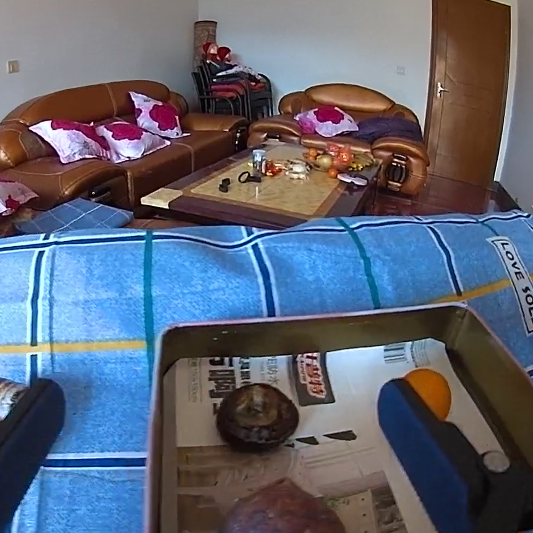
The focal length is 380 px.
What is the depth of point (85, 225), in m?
1.245
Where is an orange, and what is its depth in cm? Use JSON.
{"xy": [428, 382], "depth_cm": 17.9}
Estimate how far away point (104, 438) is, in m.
0.190
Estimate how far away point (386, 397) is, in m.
0.102
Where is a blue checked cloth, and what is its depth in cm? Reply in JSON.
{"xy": [77, 215], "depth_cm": 131.0}
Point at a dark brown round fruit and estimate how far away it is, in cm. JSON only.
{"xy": [256, 418], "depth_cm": 17.6}
